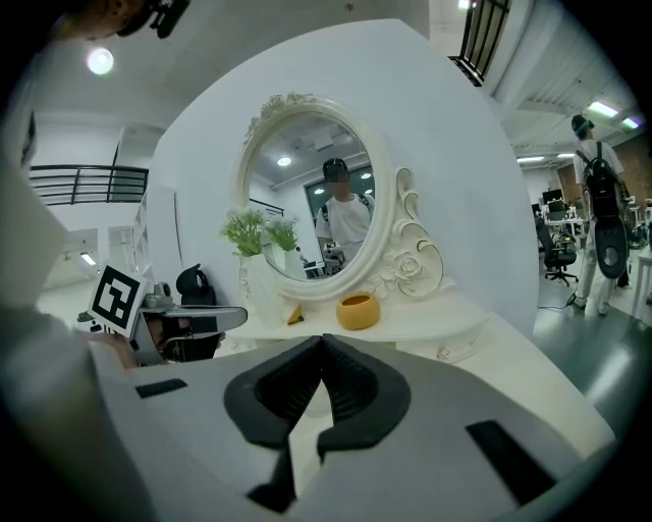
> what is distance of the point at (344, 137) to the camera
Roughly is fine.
From the lens, the point at (344, 137) is about 15 in away.
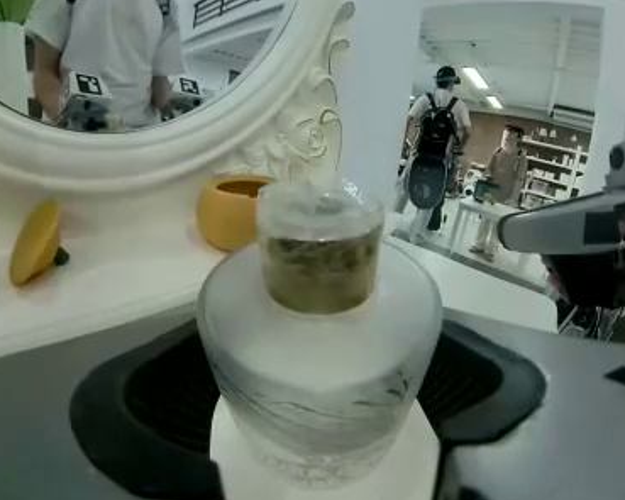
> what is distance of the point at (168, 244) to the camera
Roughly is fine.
From the lens, the point at (168, 244) is about 9 in away.
